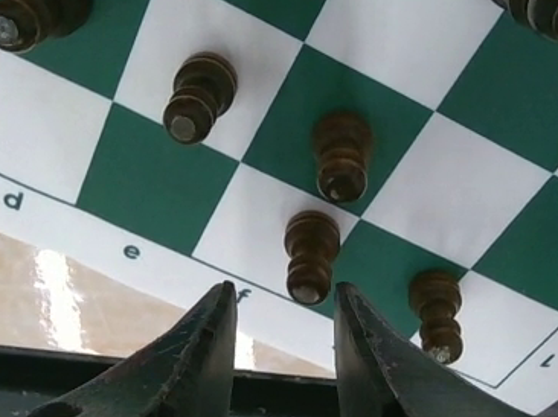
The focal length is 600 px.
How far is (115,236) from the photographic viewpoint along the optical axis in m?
0.18

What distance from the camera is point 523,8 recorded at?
108 mm

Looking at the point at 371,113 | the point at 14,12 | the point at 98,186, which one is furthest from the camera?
the point at 98,186

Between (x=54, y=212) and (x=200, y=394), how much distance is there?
0.11m

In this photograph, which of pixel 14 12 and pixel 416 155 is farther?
pixel 416 155

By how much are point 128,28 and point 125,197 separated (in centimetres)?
4.9

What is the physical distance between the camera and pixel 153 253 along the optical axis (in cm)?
18.3

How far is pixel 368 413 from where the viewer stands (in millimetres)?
85

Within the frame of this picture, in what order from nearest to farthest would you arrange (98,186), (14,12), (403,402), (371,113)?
(403,402)
(14,12)
(371,113)
(98,186)

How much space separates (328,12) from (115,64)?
0.06 m

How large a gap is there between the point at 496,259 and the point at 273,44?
8.9 centimetres

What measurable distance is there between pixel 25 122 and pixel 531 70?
132mm

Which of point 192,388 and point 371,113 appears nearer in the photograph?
point 192,388

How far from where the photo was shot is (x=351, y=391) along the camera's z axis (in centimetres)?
10.4

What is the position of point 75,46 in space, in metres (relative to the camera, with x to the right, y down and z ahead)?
(-0.051, -0.041, 0.151)

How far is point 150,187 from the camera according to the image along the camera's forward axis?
0.561 feet

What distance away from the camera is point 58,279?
194 mm

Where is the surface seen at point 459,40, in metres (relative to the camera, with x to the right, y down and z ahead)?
(0.043, -0.040, 0.140)

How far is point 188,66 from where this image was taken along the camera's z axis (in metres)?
0.14

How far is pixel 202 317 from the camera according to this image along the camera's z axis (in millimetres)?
115

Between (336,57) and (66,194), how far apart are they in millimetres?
87

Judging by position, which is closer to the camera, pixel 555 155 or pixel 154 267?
pixel 555 155

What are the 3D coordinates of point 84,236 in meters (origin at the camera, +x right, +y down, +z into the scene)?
(-0.059, 0.009, 0.183)
